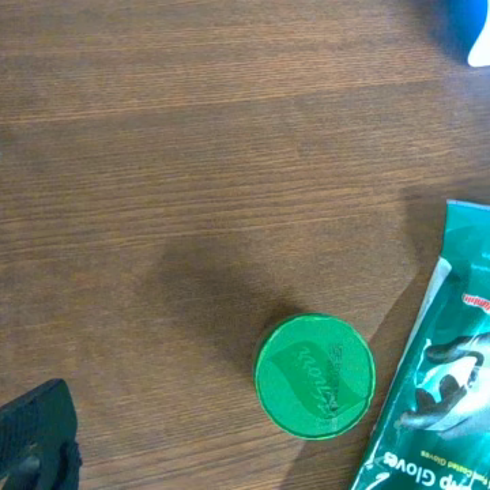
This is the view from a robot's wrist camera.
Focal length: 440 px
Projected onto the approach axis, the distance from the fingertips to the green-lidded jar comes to 120 mm.
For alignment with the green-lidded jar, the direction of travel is right.
